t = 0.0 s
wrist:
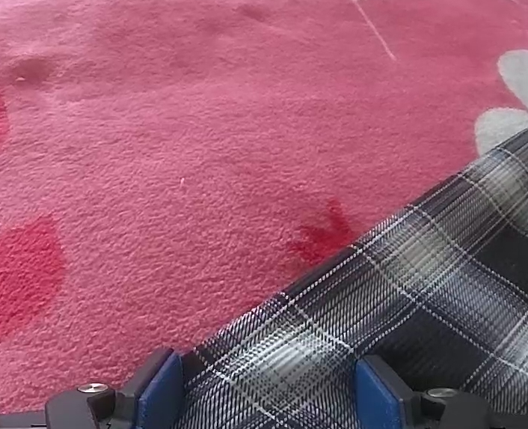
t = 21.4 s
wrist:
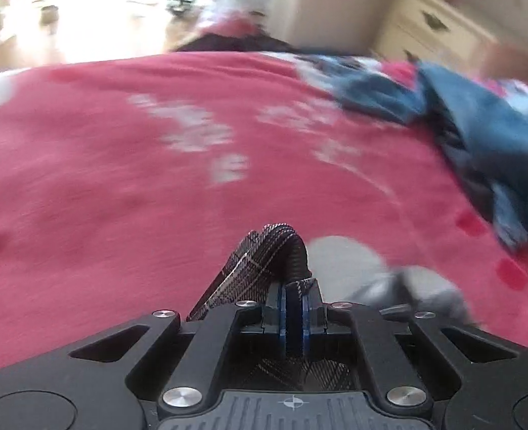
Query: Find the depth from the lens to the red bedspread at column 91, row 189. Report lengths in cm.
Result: 31.1 centimeters.
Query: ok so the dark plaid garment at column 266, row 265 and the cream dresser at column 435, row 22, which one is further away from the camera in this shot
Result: The cream dresser.
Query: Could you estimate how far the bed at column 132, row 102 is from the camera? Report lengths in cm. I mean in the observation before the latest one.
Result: 23.5 centimeters.
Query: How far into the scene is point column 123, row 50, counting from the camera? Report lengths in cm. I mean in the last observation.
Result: 145.8 centimeters.
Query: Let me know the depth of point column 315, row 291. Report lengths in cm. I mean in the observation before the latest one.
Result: 16.6 centimeters.
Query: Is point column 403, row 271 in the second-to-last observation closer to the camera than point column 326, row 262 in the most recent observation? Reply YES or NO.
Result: YES.
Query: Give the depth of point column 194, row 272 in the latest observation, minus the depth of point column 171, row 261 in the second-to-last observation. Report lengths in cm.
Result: 11.2 centimeters.
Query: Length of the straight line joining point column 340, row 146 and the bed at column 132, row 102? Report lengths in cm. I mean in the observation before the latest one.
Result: 9.2 centimeters.
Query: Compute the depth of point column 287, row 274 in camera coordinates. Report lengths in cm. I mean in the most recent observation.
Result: 14.3 centimeters.
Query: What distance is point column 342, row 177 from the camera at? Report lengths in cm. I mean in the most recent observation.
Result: 40.1 centimeters.
